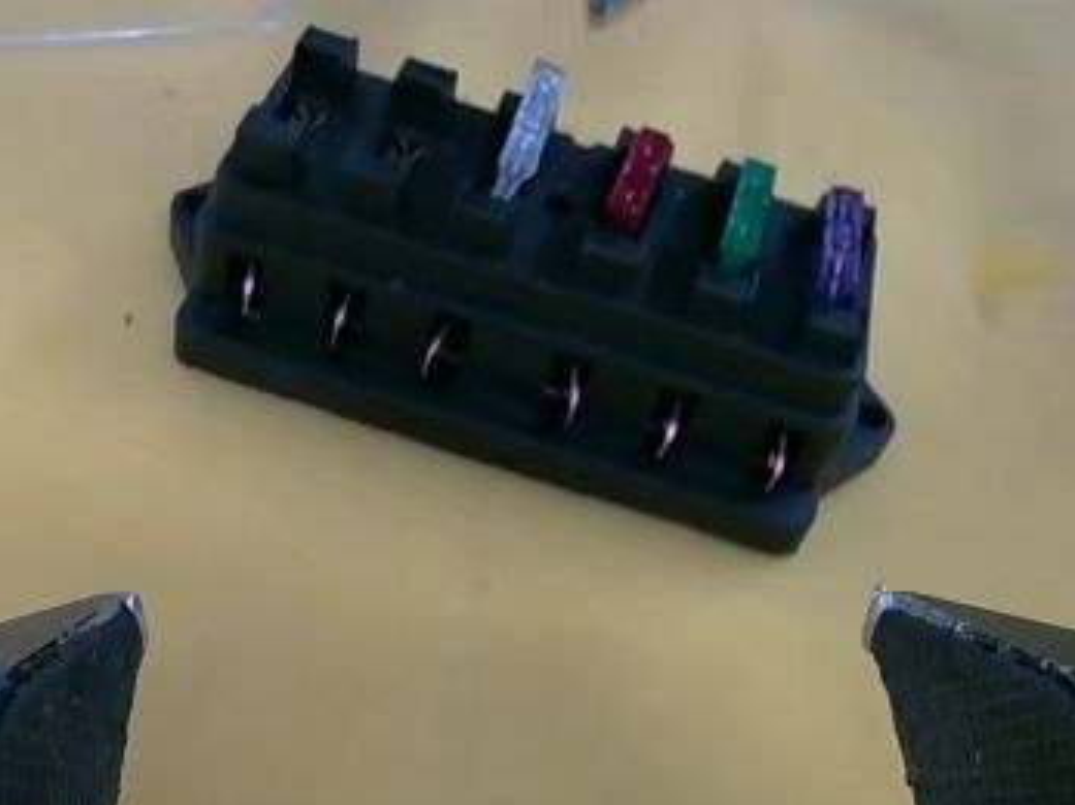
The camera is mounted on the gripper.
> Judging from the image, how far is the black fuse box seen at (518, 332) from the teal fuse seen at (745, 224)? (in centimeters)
Looks like 3.7 cm.
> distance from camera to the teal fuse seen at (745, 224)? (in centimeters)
Roughly 17.6 cm.
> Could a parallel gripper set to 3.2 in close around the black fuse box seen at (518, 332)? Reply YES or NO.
YES.
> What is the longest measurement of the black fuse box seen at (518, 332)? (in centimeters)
Roughly 9.8 cm at its longest.
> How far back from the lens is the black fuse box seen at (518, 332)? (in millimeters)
I'd estimate 175 mm.
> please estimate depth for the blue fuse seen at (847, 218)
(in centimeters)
The camera is 18.2 cm from the blue fuse seen at (847, 218).
